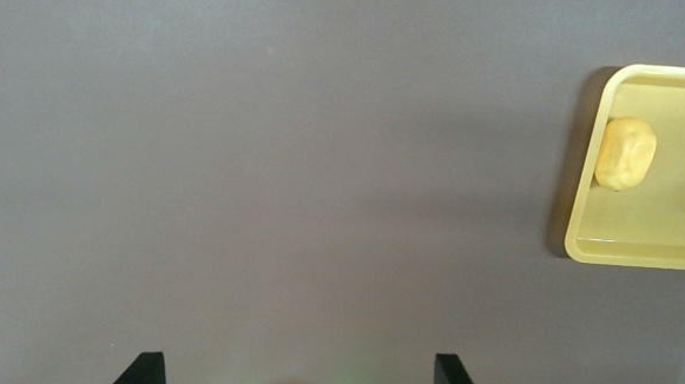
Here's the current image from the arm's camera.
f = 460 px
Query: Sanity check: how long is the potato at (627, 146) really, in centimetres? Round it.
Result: 9cm
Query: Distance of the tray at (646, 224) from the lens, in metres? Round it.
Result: 0.61m
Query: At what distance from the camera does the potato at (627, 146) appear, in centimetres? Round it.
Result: 55cm
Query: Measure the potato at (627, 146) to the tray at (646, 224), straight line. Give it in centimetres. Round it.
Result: 14cm
